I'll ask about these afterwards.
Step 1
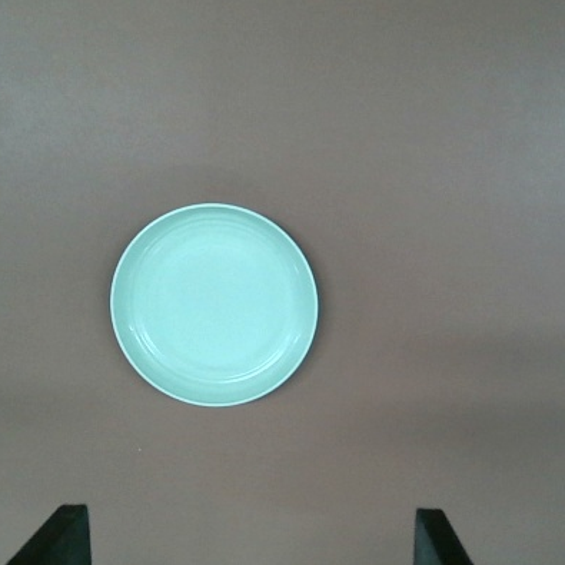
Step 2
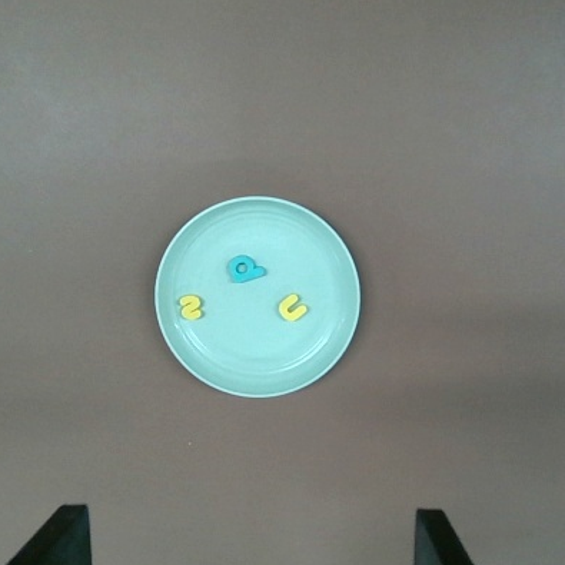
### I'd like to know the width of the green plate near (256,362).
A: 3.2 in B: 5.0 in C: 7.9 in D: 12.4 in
C: 7.9 in

